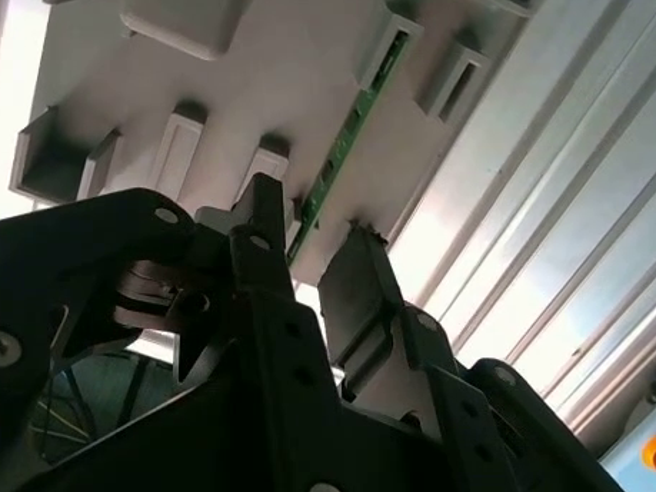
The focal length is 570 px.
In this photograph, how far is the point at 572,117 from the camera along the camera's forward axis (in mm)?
311

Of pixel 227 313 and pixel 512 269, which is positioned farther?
pixel 512 269

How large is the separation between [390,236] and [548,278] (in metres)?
0.10

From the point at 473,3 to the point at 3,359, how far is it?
26.7 centimetres

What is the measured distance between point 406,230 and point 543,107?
97mm

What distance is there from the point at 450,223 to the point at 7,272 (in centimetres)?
28.7

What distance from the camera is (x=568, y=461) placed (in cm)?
10.7

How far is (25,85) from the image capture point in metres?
0.28

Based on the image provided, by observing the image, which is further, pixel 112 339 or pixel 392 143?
pixel 392 143

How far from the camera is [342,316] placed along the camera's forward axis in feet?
0.47

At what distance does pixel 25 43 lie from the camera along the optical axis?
0.28m

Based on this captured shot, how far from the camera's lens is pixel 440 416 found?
0.09 metres

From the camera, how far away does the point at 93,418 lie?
4.912ft

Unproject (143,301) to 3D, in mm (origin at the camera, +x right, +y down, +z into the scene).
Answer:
(-36, 11, 107)

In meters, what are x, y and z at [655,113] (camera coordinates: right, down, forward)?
(0.170, -0.069, 0.312)

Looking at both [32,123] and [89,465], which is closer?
[89,465]

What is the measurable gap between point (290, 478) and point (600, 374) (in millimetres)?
390

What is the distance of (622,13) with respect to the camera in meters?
0.29

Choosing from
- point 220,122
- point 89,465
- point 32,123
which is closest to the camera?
point 89,465

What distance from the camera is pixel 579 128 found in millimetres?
314

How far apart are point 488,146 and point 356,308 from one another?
20.7 cm

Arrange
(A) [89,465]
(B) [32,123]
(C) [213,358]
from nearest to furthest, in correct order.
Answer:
(A) [89,465]
(C) [213,358]
(B) [32,123]

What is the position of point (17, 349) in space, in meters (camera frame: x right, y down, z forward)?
(-0.039, 0.013, 0.068)
